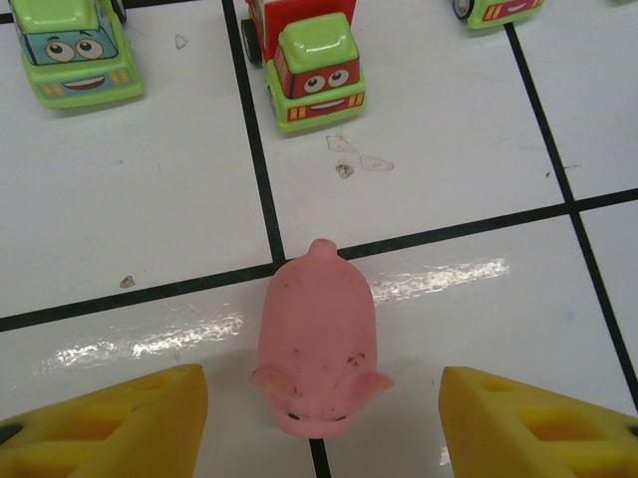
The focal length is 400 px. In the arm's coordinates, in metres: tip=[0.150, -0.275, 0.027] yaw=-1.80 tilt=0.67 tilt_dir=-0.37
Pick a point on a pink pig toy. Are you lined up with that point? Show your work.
Pink pig toy: at (317, 375)
Going straight down, the gripper lands at: (322, 384)
Gap right in the image: about -0.002 m
Gap up in the image: about 0.003 m
Image right, in the arm's axes = (cos(yaw), sin(yaw)) = (cos(-1.80), sin(-1.80)) = (-0.227, -0.974)
Image up, in the arm's axes = (-sin(yaw), cos(yaw)) = (0.974, -0.227)
Move = gap right * image right + gap up * image up = -0.002 * (-0.227, -0.974) + 0.003 * (0.974, -0.227) = (0.003, 0.001) m
Target = tip + move = (0.150, -0.275) + (0.003, 0.001) = (0.153, -0.274) m
Distance to move = sqrt(0.003^2 + 0.001^2) = 0.003 m
Lined up (within 0.02 m)? 0.003 < 0.02, so yes
